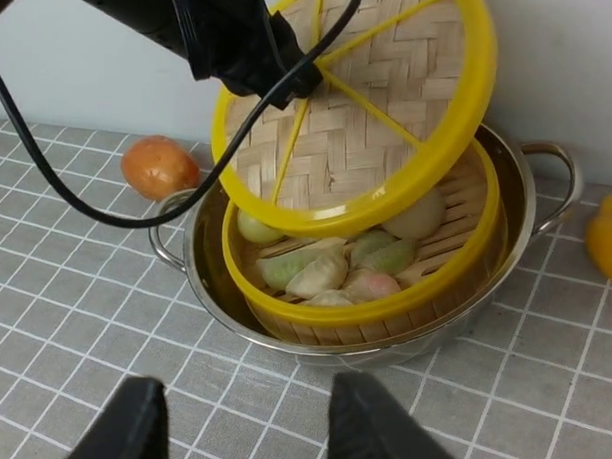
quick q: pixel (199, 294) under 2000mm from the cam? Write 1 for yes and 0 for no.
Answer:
1
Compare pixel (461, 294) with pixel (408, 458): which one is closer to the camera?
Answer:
Pretty sure it's pixel (408, 458).
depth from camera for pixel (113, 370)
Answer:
698mm.
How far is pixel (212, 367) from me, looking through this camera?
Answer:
Its depth is about 677mm.
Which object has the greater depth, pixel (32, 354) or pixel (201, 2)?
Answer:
My answer is pixel (32, 354).
